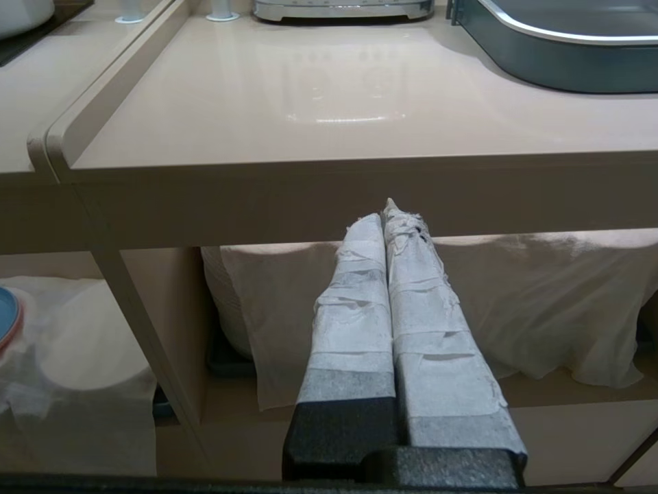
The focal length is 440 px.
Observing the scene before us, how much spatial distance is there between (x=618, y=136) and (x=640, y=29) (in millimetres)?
374

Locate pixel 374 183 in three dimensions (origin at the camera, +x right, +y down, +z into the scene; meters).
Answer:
(0.042, -0.057, 0.401)

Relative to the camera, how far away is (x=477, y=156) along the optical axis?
1.260 ft

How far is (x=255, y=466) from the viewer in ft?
2.692

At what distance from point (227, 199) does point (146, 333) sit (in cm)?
25.5

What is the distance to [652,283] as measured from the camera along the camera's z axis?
66.7cm

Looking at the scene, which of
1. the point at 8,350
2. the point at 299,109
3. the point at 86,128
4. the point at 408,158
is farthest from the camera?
the point at 8,350

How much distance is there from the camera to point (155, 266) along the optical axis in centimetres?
56.1

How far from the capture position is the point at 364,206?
16.51 inches

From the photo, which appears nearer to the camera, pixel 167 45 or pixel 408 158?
pixel 408 158

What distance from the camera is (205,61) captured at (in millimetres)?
592

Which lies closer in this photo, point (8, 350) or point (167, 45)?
point (167, 45)

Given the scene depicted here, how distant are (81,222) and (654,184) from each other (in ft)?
1.809

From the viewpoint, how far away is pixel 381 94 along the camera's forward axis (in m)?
0.493

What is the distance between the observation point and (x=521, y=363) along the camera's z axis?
0.736m

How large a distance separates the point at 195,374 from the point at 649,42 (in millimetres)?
733

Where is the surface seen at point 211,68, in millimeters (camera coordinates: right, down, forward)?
(-150, -227, 569)

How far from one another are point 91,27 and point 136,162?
1.546 ft

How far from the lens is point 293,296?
2.134 ft

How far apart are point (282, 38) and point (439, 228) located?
1.324 ft

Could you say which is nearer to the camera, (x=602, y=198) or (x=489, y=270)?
(x=602, y=198)

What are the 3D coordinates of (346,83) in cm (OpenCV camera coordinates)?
(2.1, -19.1, 51.7)

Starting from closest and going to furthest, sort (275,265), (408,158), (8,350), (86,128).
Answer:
(408,158) → (86,128) → (275,265) → (8,350)
